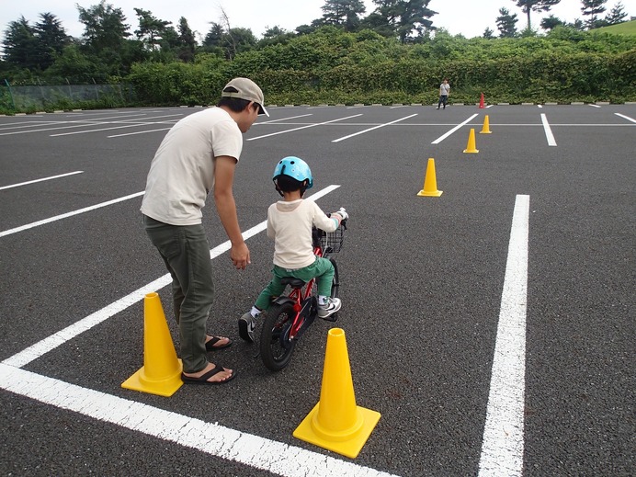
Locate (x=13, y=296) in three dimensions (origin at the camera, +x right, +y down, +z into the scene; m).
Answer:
(-2.60, 0.49, 3.73)

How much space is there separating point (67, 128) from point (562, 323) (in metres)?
19.7

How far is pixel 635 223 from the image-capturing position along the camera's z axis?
194 inches

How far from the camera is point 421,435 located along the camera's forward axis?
2162 millimetres

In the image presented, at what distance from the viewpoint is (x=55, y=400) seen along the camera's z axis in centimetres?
247

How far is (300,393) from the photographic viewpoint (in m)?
2.50

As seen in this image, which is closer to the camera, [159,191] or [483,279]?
[159,191]

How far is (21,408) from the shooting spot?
2.41 meters

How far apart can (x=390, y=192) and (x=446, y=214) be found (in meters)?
1.29

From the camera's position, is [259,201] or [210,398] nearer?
[210,398]

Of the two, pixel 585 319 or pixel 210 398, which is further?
pixel 585 319

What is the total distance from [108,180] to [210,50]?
66813 millimetres

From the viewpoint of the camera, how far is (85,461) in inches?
80.7

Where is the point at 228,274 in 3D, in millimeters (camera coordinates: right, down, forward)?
(-829, 332, 4043)

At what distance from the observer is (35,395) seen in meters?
2.51

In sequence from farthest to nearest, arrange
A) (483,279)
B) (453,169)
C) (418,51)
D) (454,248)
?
(418,51)
(453,169)
(454,248)
(483,279)

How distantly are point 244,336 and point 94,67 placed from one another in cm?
5725

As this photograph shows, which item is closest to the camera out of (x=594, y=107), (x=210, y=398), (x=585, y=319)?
(x=210, y=398)

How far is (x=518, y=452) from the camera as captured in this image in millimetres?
2029

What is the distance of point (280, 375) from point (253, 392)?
0.22 metres

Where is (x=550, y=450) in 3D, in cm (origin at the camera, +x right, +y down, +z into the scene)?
(108, 98, 203)

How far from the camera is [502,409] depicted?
2303 mm

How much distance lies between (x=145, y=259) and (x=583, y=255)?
4.27m
